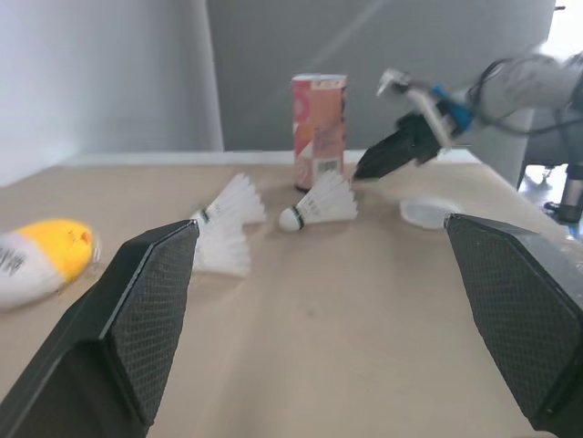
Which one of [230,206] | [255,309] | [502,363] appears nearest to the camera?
[502,363]

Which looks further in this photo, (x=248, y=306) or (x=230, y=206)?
(x=230, y=206)

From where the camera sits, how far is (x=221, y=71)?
39.06 inches

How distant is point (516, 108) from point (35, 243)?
466 mm

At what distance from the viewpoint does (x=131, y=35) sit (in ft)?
2.723

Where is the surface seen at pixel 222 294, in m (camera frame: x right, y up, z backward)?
(-0.059, -0.064, -0.301)

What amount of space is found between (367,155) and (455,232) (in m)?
0.360

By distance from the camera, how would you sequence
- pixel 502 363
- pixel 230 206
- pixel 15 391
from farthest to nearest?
pixel 230 206, pixel 502 363, pixel 15 391

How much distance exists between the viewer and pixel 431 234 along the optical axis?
38.2cm

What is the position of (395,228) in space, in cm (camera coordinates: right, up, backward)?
(11.5, -1.2, -40.1)

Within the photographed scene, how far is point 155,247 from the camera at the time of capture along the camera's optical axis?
7.3 centimetres

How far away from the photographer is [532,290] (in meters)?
0.065

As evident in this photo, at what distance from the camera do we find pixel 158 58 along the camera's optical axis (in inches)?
36.07

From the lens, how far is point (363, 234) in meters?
0.395

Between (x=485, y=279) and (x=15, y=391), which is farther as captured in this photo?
(x=485, y=279)

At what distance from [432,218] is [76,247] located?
35.8 cm

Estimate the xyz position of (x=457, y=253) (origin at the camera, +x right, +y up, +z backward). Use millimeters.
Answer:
(44, -9, -95)

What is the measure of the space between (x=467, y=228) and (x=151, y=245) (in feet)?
0.244

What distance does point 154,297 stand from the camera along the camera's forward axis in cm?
7.0

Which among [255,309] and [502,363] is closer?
[502,363]

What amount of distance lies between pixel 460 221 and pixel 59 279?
0.300 metres

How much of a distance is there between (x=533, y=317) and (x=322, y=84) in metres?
0.394

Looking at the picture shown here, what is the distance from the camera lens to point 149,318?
0.068 metres
